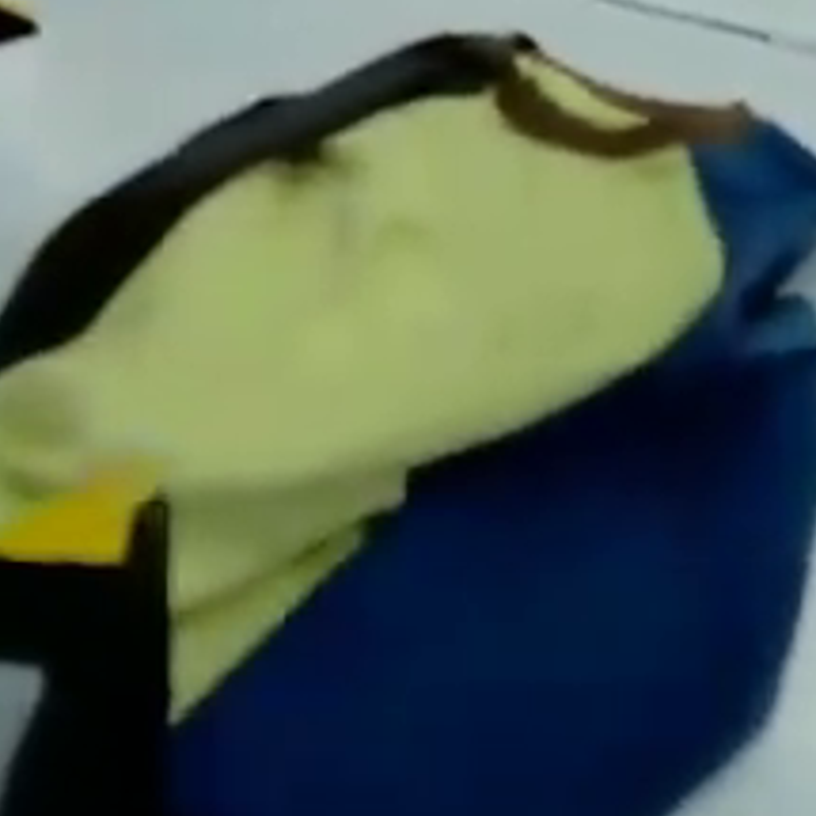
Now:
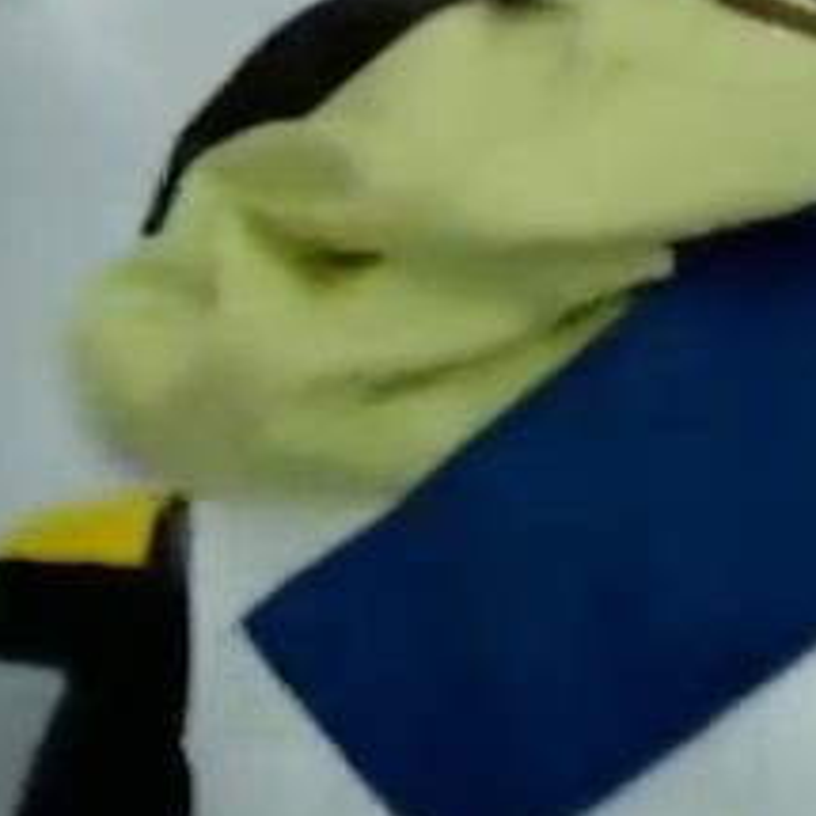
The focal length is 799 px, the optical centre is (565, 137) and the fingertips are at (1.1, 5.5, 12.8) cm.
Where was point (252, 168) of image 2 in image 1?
[2, 415]
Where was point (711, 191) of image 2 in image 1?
[466, 393]
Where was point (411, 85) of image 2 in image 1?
[172, 293]
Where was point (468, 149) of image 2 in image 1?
[213, 375]
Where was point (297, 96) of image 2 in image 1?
[68, 314]
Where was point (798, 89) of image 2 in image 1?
[587, 234]
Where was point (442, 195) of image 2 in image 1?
[172, 439]
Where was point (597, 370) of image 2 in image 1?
[336, 607]
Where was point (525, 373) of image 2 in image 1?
[262, 617]
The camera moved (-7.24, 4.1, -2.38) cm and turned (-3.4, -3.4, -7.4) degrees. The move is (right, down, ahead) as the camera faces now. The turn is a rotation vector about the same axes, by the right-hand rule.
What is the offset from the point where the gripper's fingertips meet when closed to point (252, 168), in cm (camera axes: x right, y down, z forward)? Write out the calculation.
In image 1: (2, 415)
Lens distortion: too large to triangulate
Depth by eye ≈ 23.3 cm
Right of the camera ≈ -9.7 cm
Down from the camera ≈ 1.0 cm
Offset = (right, down, depth) - fingertips = (-9.7, 1.0, 23.3) - (1.1, 5.5, 12.8) = (-10.8, -4.5, 10.5) cm
Between the fingers? no
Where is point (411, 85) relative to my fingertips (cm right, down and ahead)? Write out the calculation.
In image 1: (172, 293)
Lens distortion: too large to triangulate
Depth by eye ≈ 29.9 cm
Right of the camera = (x - centre x) * depth / focal length = (411 - 565) * 29.9 / 799 = -5.8 cm
Down from the camera = (y - centre y) * depth / focal length = (85 - 137) * 29.9 / 799 = -1.9 cm
Offset = (right, down, depth) - fingertips = (-5.8, -1.9, 29.9) - (1.1, 5.5, 12.8) = (-6.9, -7.4, 17.1) cm
Between the fingers? no
